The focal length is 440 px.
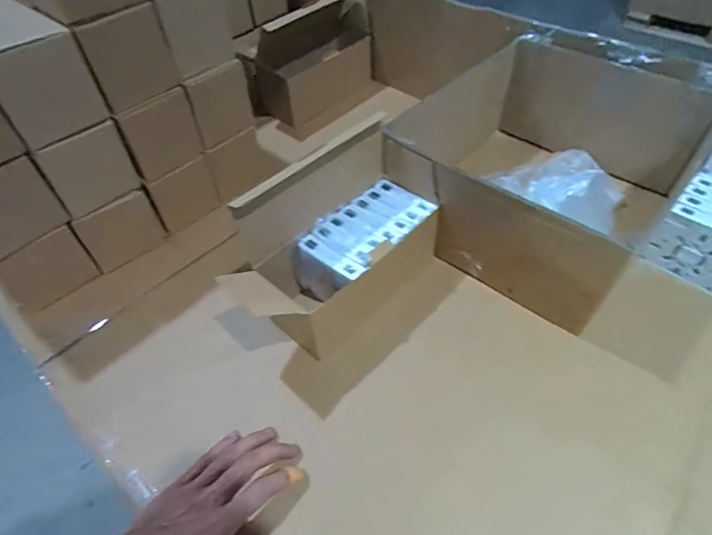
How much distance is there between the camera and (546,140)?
0.743 metres

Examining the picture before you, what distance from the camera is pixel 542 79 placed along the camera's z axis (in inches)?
27.26

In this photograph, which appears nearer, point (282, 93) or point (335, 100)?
point (282, 93)

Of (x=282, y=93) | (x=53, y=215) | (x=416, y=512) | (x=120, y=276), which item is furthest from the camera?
(x=282, y=93)

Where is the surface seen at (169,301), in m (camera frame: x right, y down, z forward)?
(-0.243, 0.044, 0.570)

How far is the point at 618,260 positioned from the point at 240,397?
1.339 feet

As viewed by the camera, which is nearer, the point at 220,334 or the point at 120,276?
the point at 220,334

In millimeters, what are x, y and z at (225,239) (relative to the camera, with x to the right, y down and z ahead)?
(-191, -40, 641)

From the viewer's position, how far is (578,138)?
0.717 m

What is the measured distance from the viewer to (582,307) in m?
0.475

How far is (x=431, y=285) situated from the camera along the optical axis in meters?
0.568

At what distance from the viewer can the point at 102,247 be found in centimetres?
56.5

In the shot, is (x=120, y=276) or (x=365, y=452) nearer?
(x=365, y=452)

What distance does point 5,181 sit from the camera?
46.6 centimetres

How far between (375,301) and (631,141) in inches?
18.72

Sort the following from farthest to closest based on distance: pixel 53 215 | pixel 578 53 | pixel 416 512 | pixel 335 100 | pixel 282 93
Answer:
pixel 335 100
pixel 282 93
pixel 578 53
pixel 53 215
pixel 416 512

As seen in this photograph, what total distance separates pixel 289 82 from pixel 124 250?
1.377 feet

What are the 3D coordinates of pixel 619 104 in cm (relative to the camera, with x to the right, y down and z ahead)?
(39.5, -24.4, 65.5)

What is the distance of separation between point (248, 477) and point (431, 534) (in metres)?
0.177

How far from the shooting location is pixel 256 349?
20.21 inches

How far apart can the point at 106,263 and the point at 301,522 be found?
0.410 metres

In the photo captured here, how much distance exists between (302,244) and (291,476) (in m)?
0.238

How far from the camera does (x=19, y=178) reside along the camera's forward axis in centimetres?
46.7
